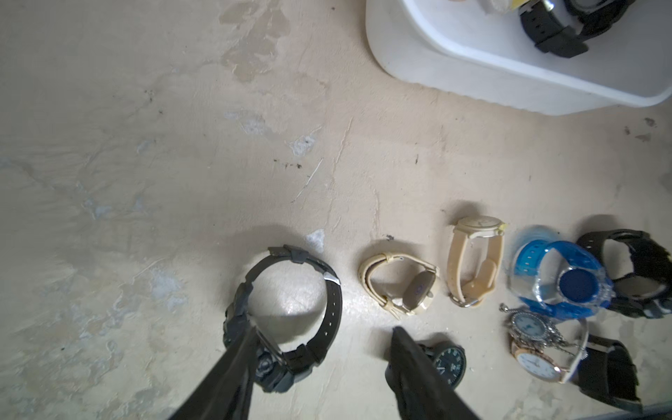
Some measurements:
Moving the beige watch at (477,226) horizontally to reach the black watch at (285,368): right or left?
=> left
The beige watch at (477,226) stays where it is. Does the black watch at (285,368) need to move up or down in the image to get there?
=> up
